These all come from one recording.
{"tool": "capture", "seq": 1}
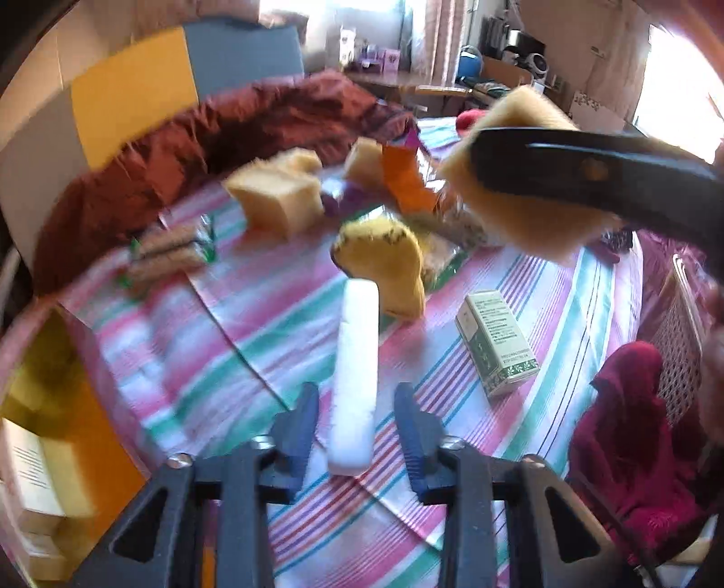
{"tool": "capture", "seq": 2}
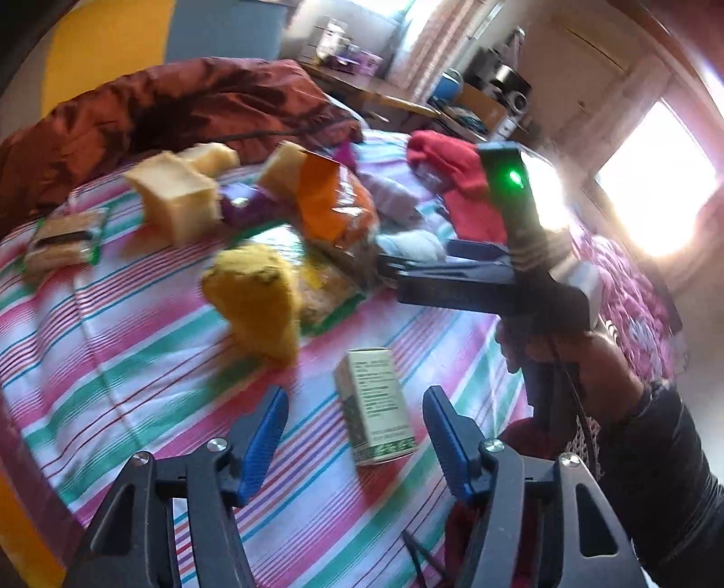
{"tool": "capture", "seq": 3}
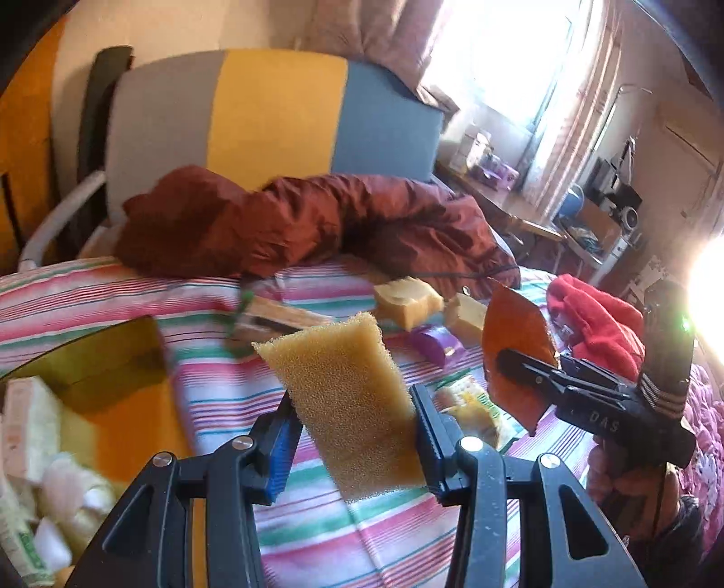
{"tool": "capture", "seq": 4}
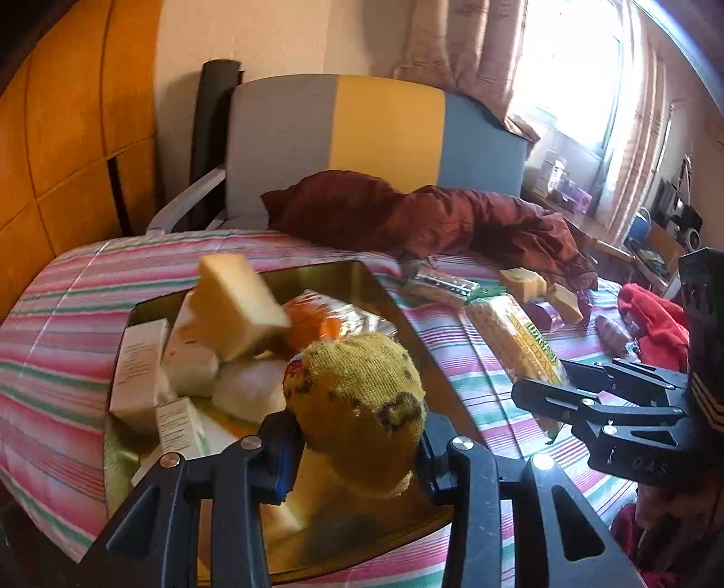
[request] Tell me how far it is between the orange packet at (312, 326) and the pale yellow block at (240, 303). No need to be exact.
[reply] 6 cm
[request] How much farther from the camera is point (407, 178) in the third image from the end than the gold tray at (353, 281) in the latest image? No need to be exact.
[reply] 9 cm
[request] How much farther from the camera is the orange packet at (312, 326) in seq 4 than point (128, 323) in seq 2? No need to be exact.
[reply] 7 cm
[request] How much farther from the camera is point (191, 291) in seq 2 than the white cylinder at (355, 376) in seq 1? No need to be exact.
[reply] 6 cm
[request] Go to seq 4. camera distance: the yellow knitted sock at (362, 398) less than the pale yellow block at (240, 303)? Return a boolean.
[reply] true
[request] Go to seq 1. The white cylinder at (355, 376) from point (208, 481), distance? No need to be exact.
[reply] 8 cm
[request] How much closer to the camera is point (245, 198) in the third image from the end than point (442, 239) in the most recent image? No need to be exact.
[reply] 20 cm
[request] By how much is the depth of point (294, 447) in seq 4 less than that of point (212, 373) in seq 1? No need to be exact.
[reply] 9 cm
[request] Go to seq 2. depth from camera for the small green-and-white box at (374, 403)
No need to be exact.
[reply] 16 cm
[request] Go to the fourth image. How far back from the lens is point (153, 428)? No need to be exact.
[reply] 18 cm
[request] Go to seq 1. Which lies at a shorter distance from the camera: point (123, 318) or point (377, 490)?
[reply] point (377, 490)
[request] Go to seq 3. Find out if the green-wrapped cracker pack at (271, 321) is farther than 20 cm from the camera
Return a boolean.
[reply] true
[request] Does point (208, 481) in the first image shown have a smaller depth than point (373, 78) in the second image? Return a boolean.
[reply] true
